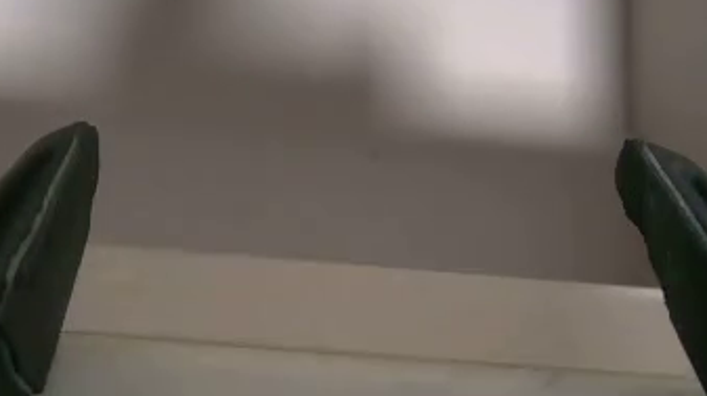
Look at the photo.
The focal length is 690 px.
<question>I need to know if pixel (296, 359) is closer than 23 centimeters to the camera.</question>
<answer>yes</answer>
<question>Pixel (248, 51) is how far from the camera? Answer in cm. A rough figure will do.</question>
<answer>26 centimeters</answer>
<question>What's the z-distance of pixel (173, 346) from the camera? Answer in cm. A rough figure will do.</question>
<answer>11 centimeters</answer>
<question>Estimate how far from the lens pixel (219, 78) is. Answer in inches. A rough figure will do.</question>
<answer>10 inches</answer>
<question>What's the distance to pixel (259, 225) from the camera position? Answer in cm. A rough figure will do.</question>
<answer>25 centimeters</answer>
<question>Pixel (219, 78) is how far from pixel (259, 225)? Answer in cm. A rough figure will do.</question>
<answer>6 centimeters</answer>
